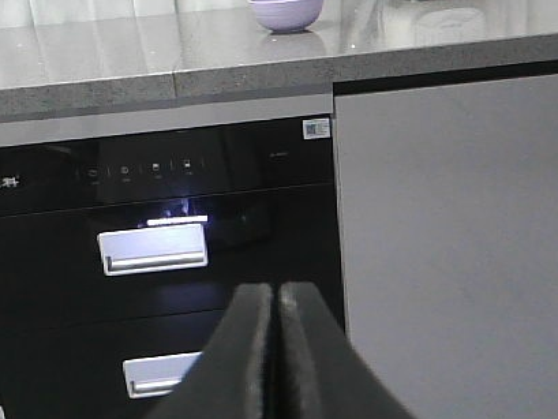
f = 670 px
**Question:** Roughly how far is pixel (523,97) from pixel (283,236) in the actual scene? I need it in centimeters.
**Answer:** 42.0 cm.

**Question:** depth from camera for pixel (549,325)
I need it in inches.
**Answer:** 46.5 in.

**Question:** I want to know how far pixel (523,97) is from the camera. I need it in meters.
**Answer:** 1.004 m.

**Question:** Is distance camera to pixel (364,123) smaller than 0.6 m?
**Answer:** No.

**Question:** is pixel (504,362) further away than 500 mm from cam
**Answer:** Yes.

